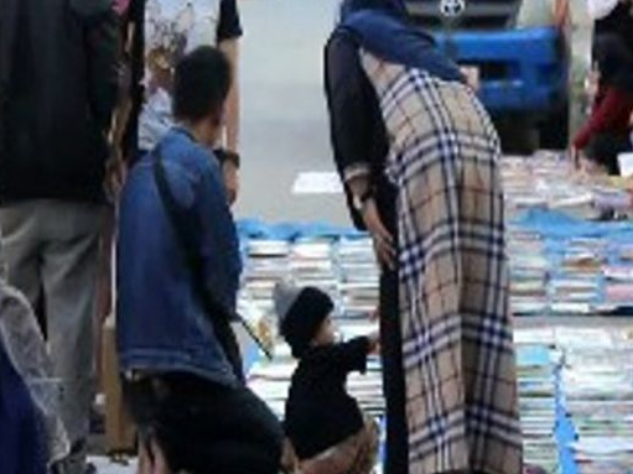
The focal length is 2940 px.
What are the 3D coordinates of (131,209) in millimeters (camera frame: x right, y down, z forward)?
(-646, -95, 10293)

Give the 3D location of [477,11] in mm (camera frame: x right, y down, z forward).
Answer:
(1216, -1703, 22225)

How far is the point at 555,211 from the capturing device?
1798 cm

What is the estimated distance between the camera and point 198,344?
33.5ft

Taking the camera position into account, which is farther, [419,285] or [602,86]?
[602,86]

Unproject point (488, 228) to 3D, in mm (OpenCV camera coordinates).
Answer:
(563, -28, 9636)

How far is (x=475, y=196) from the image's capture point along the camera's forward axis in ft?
31.5

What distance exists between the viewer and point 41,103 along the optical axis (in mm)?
10429

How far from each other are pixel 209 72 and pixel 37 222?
0.86 meters

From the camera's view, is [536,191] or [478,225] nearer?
[478,225]

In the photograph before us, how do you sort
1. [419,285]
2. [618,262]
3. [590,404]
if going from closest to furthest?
[419,285] < [590,404] < [618,262]

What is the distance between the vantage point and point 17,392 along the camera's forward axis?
7891mm

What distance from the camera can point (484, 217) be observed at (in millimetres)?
9612

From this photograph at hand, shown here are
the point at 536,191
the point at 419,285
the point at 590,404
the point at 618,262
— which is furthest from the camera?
the point at 536,191

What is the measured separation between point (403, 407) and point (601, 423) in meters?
1.94

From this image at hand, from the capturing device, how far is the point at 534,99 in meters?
22.0

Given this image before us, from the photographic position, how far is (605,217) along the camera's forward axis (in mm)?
17618

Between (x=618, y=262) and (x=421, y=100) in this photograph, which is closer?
(x=421, y=100)

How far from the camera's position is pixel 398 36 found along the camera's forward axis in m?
9.74

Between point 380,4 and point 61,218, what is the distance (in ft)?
4.87

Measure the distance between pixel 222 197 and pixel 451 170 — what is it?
107 centimetres

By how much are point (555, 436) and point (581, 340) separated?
7.05ft

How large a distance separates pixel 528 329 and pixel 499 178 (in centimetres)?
421
